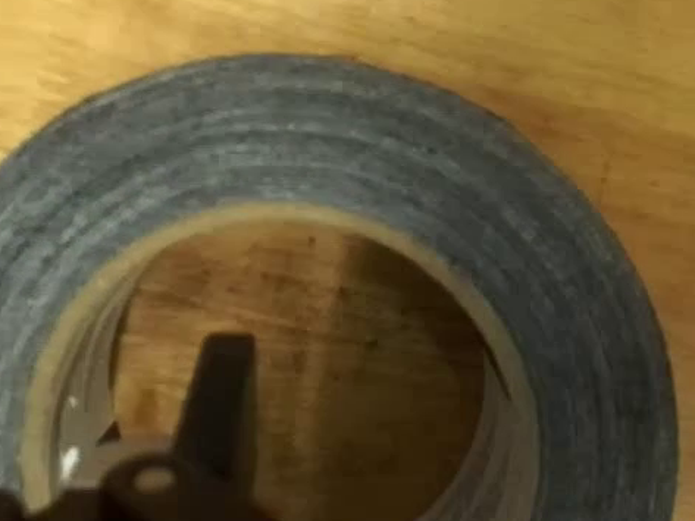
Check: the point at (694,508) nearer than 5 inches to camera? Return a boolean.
False
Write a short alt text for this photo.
A roll of gray tape lies on a wooden surface, with a dark gripper part reaching in at the lower left.
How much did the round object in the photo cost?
The photo doesn't show a price, so I can't tell what it cost.
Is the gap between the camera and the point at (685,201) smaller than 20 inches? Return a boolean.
True
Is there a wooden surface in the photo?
Yes, a wooden surface fills the background.
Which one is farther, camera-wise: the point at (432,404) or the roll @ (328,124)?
The point at (432,404)
